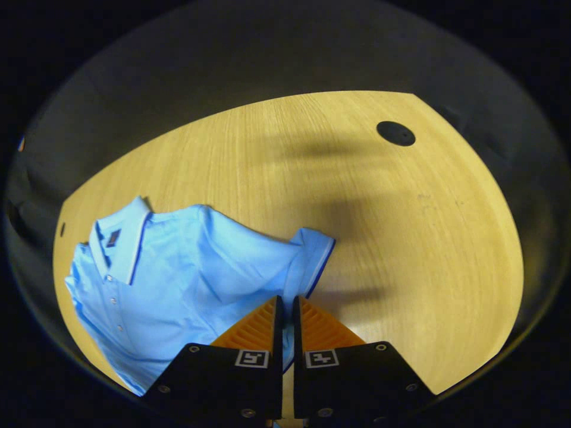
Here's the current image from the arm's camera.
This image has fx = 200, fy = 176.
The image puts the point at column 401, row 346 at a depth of 92 mm.
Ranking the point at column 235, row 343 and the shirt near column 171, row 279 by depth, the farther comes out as the shirt near column 171, row 279.
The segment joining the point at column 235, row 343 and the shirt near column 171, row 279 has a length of 120 mm.
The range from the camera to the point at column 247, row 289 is 142 mm.
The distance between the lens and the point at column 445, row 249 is 119 mm.
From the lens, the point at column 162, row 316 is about 139 mm away.
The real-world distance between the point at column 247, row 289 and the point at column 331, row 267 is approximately 70 mm.
